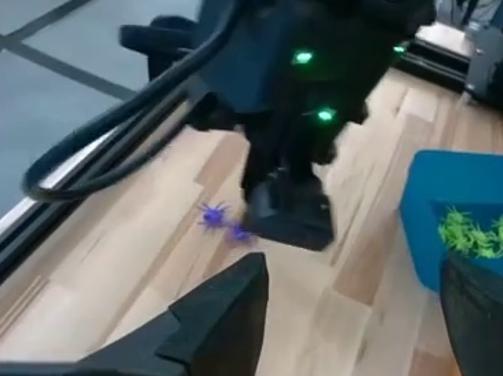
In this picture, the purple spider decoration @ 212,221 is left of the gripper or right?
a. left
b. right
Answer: a
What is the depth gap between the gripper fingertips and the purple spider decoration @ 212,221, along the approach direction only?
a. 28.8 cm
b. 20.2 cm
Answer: a
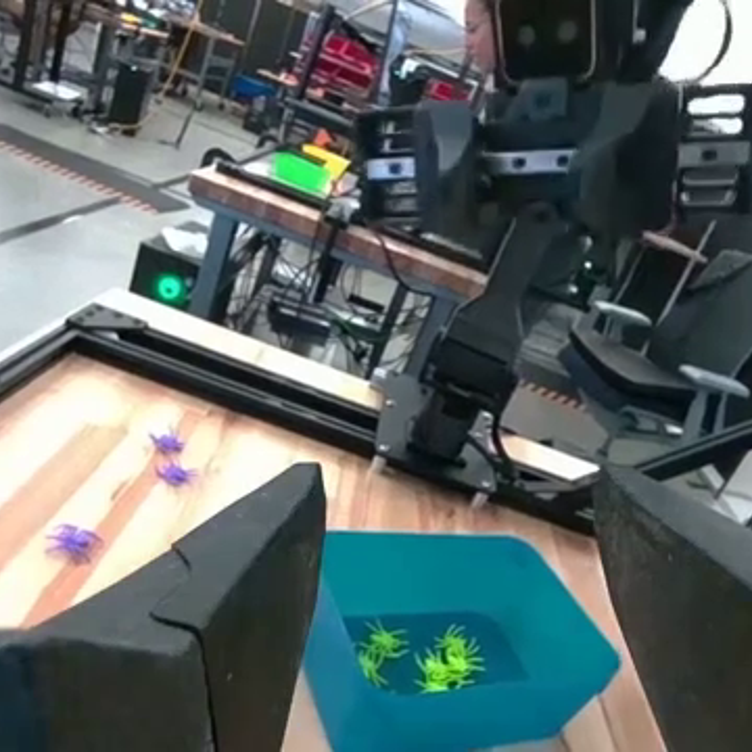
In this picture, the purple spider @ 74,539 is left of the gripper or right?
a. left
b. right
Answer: a
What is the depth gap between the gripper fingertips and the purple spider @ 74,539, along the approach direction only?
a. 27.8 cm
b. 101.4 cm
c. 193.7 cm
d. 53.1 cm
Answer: a
